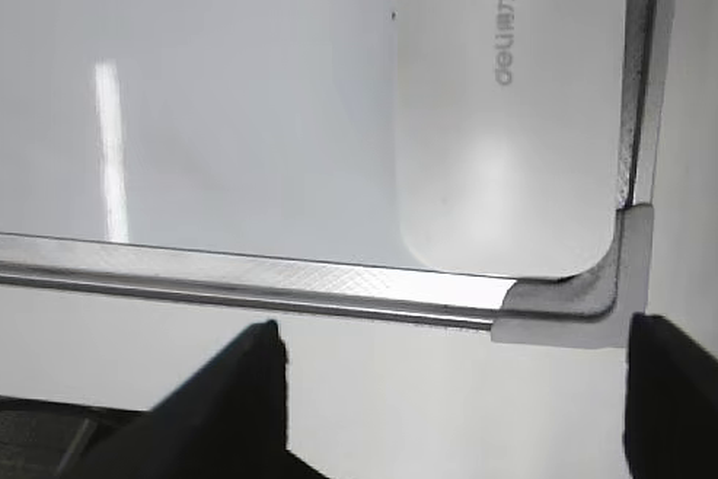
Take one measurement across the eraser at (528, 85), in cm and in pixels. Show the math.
True size ≈ 5.9 cm
Opposite edges: (396, 85), (619, 85)
Apparent size = 619 − 396 = 223 px
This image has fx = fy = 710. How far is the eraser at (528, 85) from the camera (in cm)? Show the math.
Depth = focal length × true size / apparent size = 710 × 5.9 / 223 = 18.8 cm
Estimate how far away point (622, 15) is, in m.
0.184
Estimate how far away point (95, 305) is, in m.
0.264
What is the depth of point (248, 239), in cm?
24.2
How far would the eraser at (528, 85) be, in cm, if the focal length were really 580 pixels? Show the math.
Depth = focal length × true size / apparent size = 580 × 5.9 / 223 = 15.3 cm
